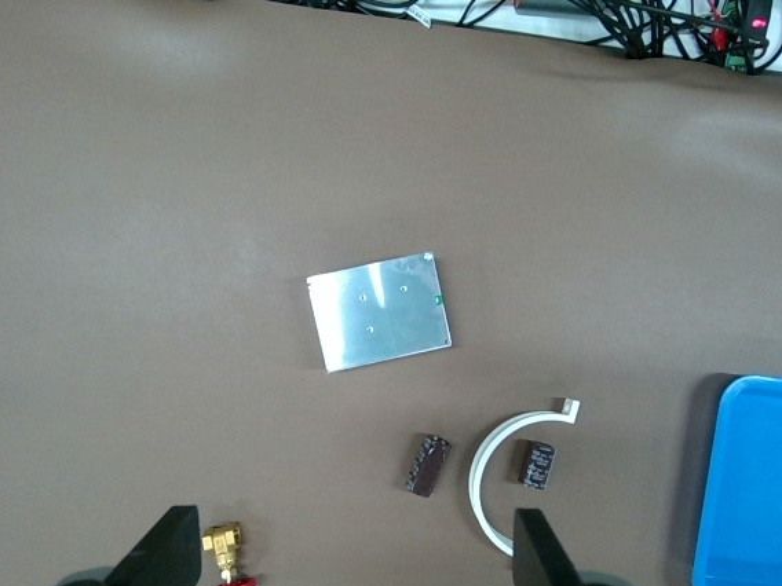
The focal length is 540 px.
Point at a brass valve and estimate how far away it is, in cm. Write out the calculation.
Position in the image: (227, 557)
Opposite edges: (219, 526), (229, 583)
Size in pixels = sqrt((229 - 219)^2 + (583 - 526)^2) = 58 px
Real size: about 6.1 cm
Depth = focal length * real size / size in pixels = 540 * 6.1 / 58 = 56.8 cm
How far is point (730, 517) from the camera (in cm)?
60.6
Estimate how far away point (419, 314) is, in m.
0.543
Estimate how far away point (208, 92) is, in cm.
56.1
